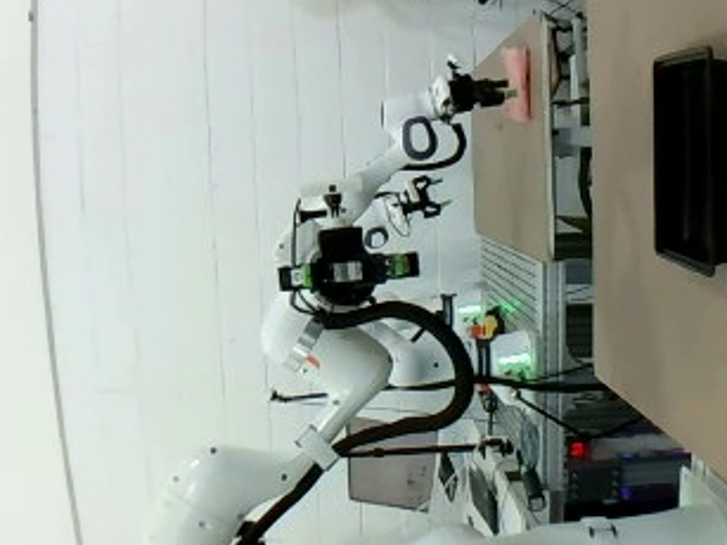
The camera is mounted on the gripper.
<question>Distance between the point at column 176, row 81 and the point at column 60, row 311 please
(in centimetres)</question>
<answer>About 116.0cm.</answer>
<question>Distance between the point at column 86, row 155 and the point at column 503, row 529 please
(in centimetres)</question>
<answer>About 249.0cm.</answer>
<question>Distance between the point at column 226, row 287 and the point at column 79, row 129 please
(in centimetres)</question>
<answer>About 98.9cm.</answer>
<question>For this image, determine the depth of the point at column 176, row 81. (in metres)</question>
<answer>I'd estimate 3.668m.</answer>
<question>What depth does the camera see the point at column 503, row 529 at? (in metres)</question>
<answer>2.280m.</answer>
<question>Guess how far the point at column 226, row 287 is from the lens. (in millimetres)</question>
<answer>It's 3754mm away.</answer>
